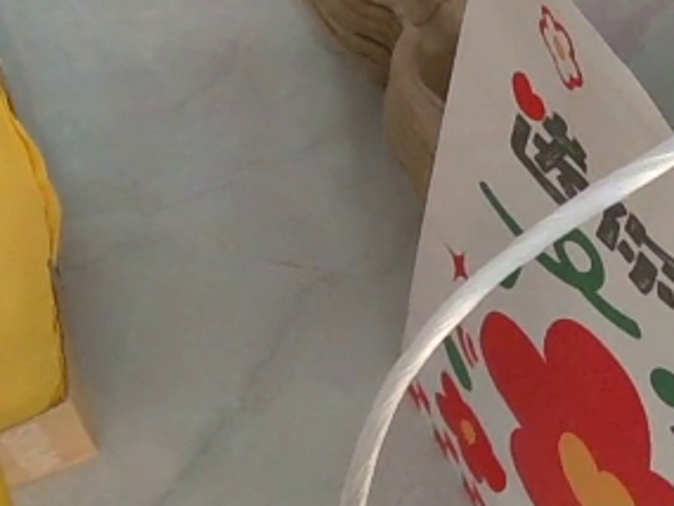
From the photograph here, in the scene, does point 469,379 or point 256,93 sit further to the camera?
point 256,93

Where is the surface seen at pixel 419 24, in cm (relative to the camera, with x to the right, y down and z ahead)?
(3.6, -9.9, 39.7)

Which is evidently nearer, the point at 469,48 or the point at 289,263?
the point at 469,48

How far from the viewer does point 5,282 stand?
0.386 metres

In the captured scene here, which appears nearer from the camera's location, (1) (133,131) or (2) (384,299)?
(2) (384,299)

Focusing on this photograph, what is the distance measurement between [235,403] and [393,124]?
0.435 feet

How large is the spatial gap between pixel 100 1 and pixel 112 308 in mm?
183

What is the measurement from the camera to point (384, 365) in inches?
16.06

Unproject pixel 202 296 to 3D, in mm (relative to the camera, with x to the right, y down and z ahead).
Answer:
(-58, 18, 422)

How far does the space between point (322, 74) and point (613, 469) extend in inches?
11.78

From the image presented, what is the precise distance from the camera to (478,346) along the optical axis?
0.294 meters

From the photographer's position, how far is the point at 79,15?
0.498 metres

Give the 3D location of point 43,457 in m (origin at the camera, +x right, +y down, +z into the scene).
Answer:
(-0.105, 0.073, 0.365)

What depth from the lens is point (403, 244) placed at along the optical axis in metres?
0.437

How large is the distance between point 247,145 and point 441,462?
0.178 metres

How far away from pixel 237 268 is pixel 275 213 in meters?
0.033

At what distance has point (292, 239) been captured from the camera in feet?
1.433

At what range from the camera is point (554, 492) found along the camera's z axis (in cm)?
28.5

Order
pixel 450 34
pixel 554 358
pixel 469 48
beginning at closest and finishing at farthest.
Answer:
pixel 469 48
pixel 554 358
pixel 450 34

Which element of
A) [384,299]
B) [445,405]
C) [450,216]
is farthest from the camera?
[384,299]

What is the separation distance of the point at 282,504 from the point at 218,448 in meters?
0.034

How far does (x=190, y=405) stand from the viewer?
0.398 meters

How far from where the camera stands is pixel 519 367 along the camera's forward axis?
270 millimetres
